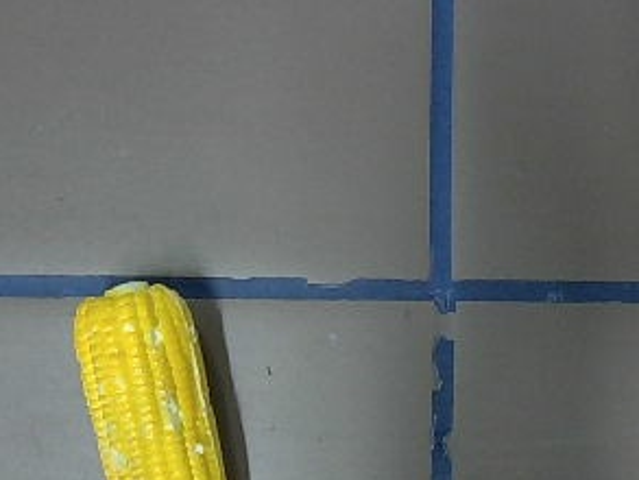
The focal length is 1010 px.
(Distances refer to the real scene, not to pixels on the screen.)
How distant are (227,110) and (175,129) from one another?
2.5cm

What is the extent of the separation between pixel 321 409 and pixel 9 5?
9.06 inches

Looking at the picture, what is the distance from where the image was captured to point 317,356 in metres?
0.468

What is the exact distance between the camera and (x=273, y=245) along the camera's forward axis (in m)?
0.470

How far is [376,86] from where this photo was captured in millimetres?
469

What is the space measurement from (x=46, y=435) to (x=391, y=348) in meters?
0.163

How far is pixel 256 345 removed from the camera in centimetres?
47.0

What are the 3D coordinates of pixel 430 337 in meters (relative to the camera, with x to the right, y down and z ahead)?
(0.052, 0.045, 0.466)

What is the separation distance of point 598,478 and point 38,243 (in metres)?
0.281

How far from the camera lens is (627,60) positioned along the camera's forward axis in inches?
18.26

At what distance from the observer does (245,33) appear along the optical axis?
472mm

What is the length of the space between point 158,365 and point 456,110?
0.177 m

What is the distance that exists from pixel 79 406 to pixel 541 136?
0.809 ft

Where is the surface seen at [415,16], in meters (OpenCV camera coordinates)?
(0.044, -0.102, 0.469)

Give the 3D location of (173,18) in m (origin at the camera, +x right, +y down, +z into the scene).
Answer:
(-0.065, -0.100, 0.474)

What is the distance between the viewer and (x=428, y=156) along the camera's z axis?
46.7 cm

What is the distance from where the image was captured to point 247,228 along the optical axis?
47.1 cm

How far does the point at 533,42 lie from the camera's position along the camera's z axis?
466 millimetres
